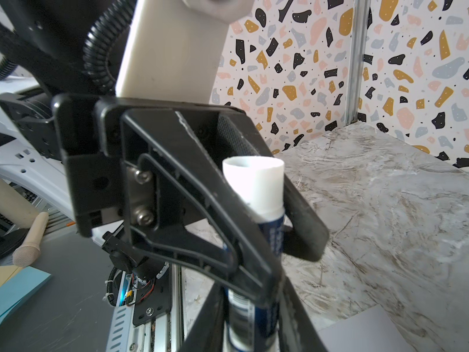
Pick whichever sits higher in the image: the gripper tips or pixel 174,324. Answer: the gripper tips
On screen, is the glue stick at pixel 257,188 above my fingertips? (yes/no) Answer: yes
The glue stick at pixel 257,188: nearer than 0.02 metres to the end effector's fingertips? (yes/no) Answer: no
